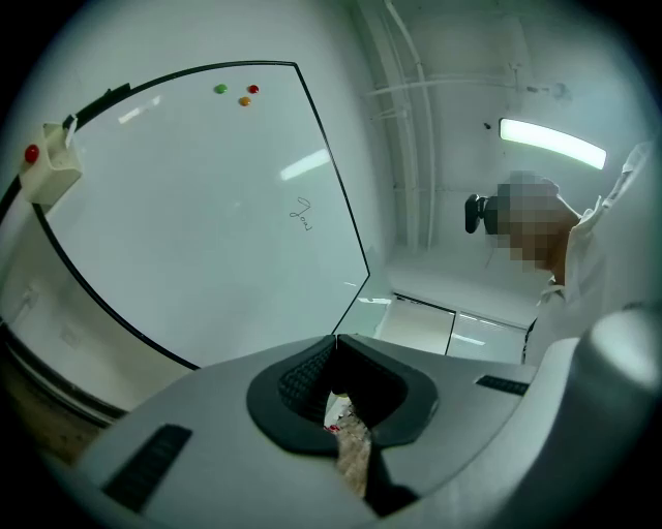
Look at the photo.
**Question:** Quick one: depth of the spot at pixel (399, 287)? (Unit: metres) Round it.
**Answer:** 2.29 metres

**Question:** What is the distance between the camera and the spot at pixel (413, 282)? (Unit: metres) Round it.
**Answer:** 2.28 metres

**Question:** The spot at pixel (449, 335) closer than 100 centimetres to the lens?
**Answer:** No

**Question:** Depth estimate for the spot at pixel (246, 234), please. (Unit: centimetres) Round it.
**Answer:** 41 centimetres

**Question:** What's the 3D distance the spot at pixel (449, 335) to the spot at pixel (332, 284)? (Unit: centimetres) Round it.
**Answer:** 197 centimetres

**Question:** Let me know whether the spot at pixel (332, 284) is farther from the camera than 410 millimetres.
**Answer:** Yes

